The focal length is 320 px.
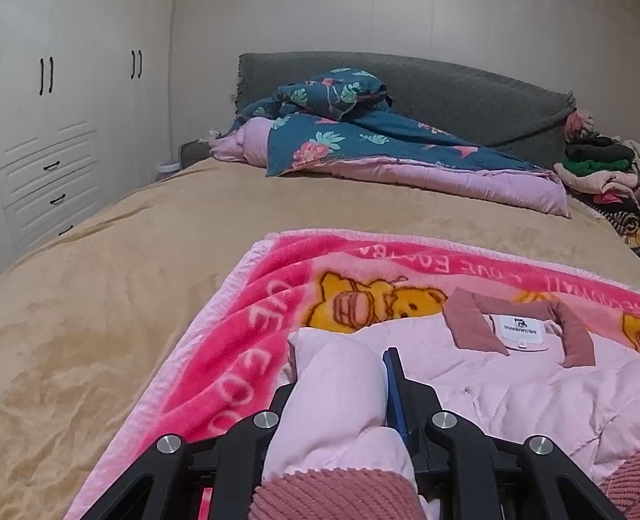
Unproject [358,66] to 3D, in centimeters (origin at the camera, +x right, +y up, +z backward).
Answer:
(20.4, 119.0, -168.4)

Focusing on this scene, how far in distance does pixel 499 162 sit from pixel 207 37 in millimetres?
2231

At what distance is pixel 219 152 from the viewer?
58.85 inches

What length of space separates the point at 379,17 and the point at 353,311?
2065 mm

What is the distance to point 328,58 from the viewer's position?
5.659ft

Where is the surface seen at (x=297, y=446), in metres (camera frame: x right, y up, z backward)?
(-0.006, -0.043, -0.065)

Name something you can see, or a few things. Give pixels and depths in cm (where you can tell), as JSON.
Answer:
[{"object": "tan bed", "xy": [95, 306], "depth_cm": 46.5}, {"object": "bright pink cartoon-bear blanket", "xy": [250, 347], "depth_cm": 38.1}, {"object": "pale pink quilted jacket", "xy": [535, 394]}, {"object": "white neck label", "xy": [520, 328], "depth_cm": 37.6}, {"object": "grey headboard", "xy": [457, 88], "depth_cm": 158.1}, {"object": "teal floral quilt", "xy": [354, 140], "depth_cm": 115.5}]

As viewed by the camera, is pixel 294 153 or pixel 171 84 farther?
pixel 171 84

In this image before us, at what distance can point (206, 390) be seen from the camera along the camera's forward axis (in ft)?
1.02

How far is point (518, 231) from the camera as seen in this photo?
32.13 inches

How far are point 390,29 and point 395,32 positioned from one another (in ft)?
0.12

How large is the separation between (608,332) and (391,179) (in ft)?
2.85

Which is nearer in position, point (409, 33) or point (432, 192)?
point (432, 192)

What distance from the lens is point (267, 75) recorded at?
5.846 ft

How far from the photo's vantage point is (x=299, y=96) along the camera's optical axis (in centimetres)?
131.5

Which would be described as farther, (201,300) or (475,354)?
(201,300)

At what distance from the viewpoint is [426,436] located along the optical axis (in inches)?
2.83

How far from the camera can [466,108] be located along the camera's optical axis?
1.59 meters
